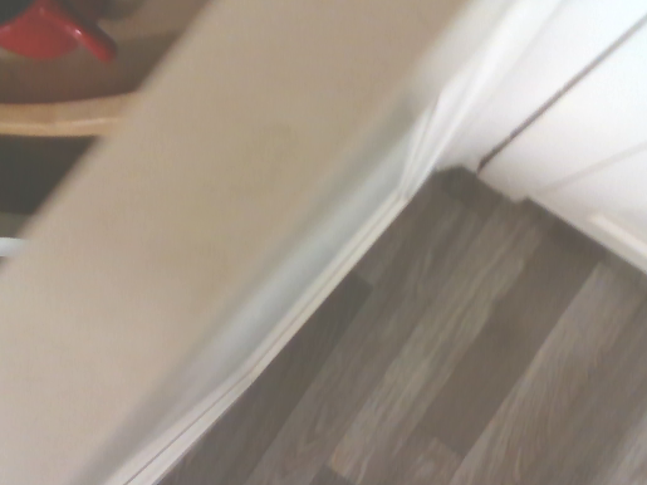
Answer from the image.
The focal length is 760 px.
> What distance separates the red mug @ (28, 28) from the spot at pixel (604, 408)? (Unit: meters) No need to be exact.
roughly 0.72 meters
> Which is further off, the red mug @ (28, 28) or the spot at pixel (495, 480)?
the spot at pixel (495, 480)
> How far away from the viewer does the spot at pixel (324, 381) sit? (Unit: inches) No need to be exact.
roughly 35 inches
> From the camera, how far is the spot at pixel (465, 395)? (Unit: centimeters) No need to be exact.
roughly 87 centimeters
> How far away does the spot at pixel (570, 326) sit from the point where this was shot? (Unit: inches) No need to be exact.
roughly 34 inches
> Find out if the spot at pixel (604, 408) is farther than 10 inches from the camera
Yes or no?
yes
